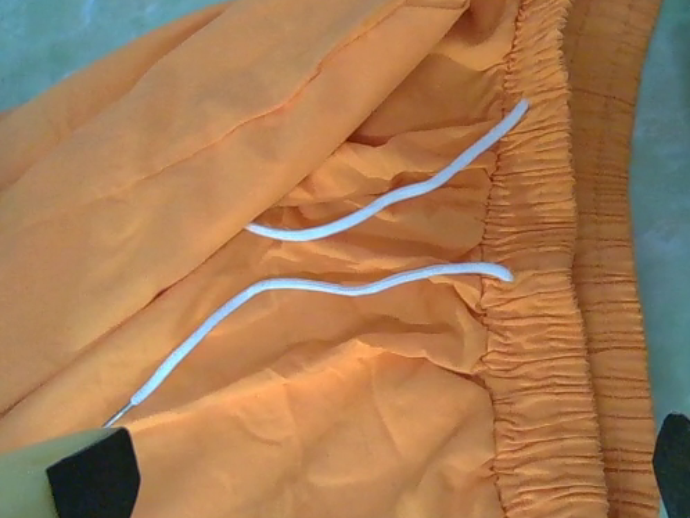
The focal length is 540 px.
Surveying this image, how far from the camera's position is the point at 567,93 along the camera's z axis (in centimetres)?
21.6

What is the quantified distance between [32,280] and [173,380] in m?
0.096

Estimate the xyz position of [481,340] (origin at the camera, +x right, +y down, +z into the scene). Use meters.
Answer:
(0.058, 0.034, 0.225)

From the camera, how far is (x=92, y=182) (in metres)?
0.289

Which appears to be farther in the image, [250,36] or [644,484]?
[250,36]

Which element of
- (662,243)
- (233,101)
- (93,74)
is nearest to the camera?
(662,243)

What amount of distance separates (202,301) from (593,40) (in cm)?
22.9

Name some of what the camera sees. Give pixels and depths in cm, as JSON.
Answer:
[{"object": "waistband", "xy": [549, 322], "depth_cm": 20.8}]

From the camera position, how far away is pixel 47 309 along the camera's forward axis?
29.7 centimetres

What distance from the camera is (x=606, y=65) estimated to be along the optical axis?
238mm

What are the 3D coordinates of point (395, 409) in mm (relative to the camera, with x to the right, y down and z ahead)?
(22, 65, 236)

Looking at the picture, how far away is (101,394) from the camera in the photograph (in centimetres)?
29.2

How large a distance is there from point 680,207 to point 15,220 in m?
0.334

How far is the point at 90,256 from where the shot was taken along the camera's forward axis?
0.291 m

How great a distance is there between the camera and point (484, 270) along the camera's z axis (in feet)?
0.731

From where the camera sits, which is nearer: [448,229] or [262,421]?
[448,229]

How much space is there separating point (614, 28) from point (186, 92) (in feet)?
0.694

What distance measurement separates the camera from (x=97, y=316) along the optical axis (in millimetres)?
289
